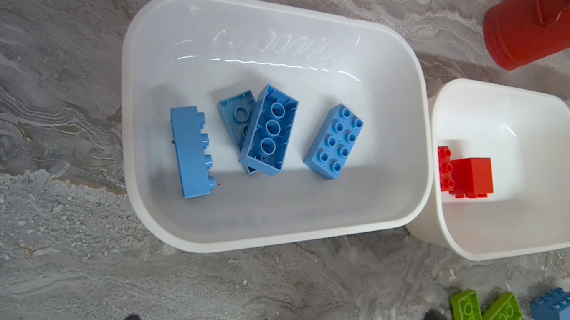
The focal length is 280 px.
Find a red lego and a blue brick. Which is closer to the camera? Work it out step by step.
Red lego: at (447, 169), depth ≈ 30.8 cm
Blue brick: at (191, 140), depth ≈ 20.7 cm
Depths: 20.7 < 30.8
Closer: blue brick
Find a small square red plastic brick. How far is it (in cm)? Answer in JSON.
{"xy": [472, 171], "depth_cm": 30.9}
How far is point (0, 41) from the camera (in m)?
0.20
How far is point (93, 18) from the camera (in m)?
0.22
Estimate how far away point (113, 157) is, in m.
0.22
